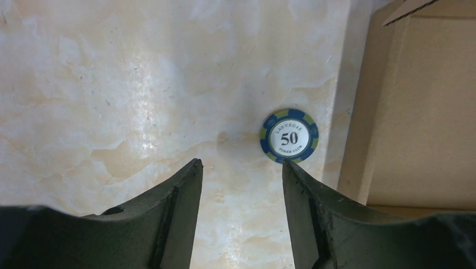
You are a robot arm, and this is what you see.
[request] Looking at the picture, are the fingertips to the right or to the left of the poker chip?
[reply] Left
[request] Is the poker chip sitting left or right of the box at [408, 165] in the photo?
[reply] Left
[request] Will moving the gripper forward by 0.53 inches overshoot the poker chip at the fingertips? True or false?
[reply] False
